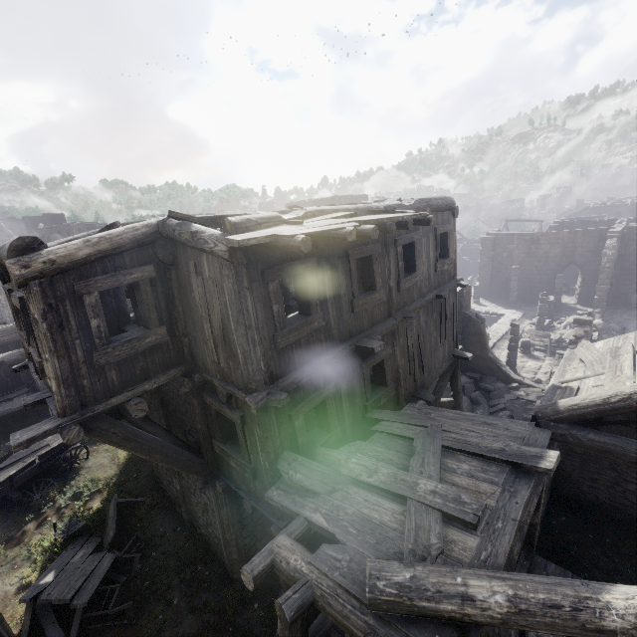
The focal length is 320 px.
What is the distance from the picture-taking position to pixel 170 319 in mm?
6648

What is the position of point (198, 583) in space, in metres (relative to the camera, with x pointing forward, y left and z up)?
(8.49, 3.20, -7.07)

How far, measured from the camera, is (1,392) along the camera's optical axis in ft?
51.4

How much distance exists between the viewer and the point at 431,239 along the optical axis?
998 cm

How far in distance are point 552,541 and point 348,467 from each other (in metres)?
8.21

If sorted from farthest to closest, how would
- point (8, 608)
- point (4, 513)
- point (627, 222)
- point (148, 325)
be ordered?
point (627, 222) → point (4, 513) → point (8, 608) → point (148, 325)

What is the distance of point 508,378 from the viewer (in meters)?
17.0

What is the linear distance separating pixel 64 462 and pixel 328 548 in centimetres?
1246

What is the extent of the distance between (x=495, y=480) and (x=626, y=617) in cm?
201

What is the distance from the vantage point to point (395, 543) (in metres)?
4.15

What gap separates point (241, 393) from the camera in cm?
573

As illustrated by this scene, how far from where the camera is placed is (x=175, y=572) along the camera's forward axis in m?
8.77

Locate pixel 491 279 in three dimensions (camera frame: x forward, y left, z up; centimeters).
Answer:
(3444, -1867, 425)

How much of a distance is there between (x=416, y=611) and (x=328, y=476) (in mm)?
2570

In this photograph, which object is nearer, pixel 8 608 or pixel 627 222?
pixel 8 608

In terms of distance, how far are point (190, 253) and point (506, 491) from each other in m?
6.53

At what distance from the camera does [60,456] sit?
11984mm

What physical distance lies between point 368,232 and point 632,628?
5.20m

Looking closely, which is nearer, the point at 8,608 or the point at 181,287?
the point at 181,287

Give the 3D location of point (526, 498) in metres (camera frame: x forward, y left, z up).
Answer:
(4.56, -2.97, -2.57)

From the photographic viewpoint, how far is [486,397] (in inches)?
650

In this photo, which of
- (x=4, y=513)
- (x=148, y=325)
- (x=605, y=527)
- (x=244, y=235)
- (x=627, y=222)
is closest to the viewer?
(x=244, y=235)

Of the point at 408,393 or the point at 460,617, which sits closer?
the point at 460,617
